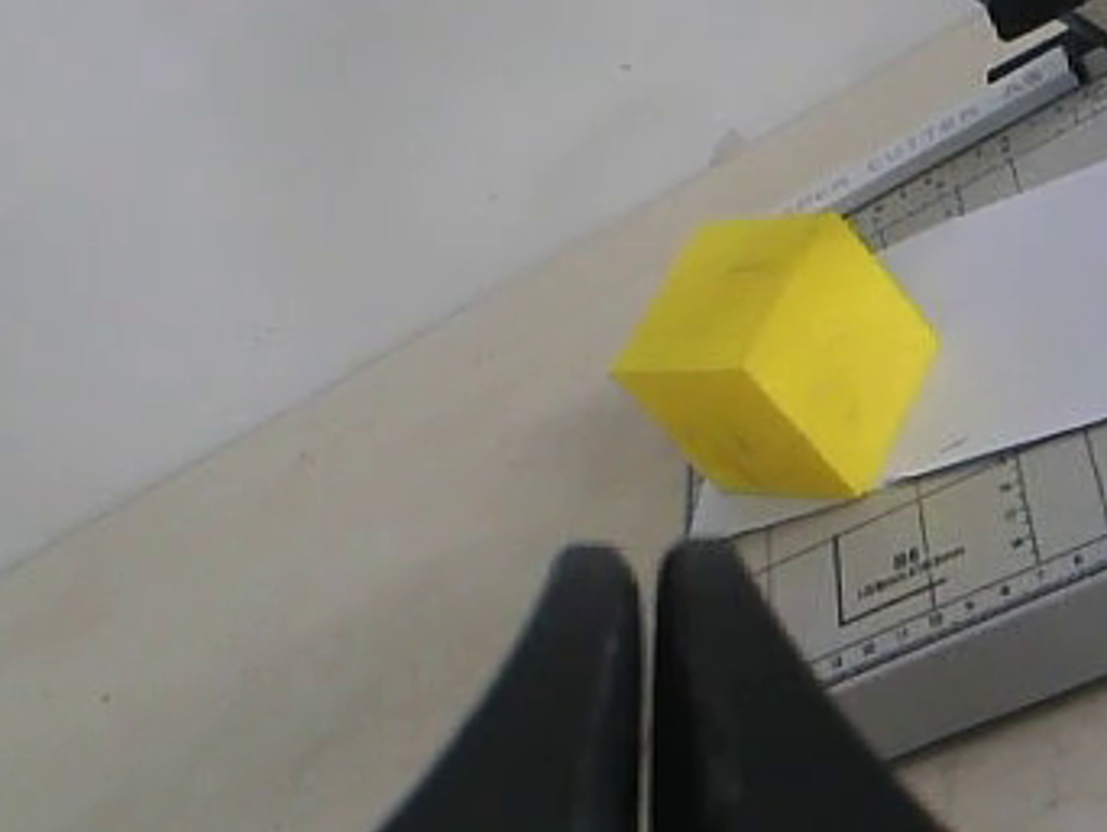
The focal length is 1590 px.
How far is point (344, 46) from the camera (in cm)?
72.5
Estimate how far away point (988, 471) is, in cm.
43.7
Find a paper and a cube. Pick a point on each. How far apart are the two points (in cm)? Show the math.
Paper: pixel (1098, 296), depth ≈ 45.8 cm
Cube: pixel (781, 348), depth ≈ 44.2 cm
Offset across the image ≈ 9.3 cm
Depth offset = 45.8 - 44.2 = 1.6 cm
Total distance = √(offset across the image² + depth offset²) = √(9.3² + 1.6²) = 9.4 cm
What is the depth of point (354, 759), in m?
0.598
